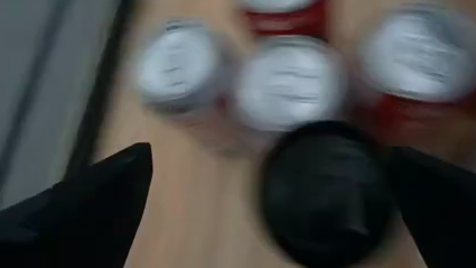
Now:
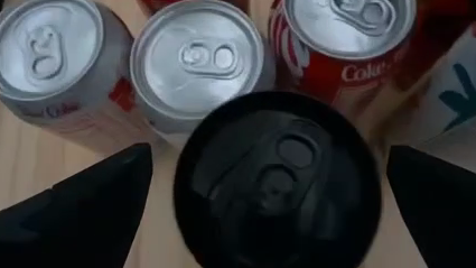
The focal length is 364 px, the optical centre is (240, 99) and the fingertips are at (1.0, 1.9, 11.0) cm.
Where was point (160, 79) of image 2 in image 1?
[254, 96]
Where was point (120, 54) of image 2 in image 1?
[225, 74]
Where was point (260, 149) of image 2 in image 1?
[319, 161]
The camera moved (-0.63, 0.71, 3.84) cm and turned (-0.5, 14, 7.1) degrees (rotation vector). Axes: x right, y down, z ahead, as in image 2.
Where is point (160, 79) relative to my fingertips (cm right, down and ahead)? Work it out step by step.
Match in image 1: (254, 96)
Lens distortion: small, but there's too little parallax to triangulate reliably
Estimated depth ≈ 14.6 cm
Right of the camera = (x − centre x) × depth ÷ focal length = (160 − 240) × 14.6 ÷ 364 = -3.2 cm
Down from the camera = (y − centre y) × depth ÷ focal length = (79 − 99) × 14.6 ÷ 364 = -0.8 cm
Offset = (right, down, depth) − fingertips = (-3.2, -0.8, 14.6) − (1.0, 1.9, 11.0) = (-4.2, -2.7, 3.6) cm
Is that point where the fingertips would close? no
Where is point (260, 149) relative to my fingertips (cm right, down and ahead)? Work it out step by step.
Match in image 1: (319, 161)
Lens distortion: small
With the camera's turn undone = (319, 161) rotated by (0.5, -14, -7.1) degrees = (236, 152)
Parallax in x = 236 − 260 = -24 px
Pixels from centre = 236 − 240 = -4 px
Depth = (focal length × move right − pixels from centre × move ahead) ÷ parallax = (364 × (-0.63) − (-4) × 3.84) ÷ (-24) = (-229.32 − (-15.36)) ÷ (-24) = -213.96 ÷ (-24) = 8.9 cm
Right of the camera = (x − centre x) × depth ÷ focal length = (260 − 240) × 8.9 ÷ 364 = 0.5 cm
Down from the camera = (y − centre y) × depth ÷ focal length = (149 − 99) × 8.9 ÷ 364 = 1.2 cm
Offset = (right, down, depth) − fingertips = (0.5, 1.2, 8.9) − (1.0, 1.9, 11.0) = (-0.5, -0.7, -2.1) cm
Is that point where the fingertips would close? maybe
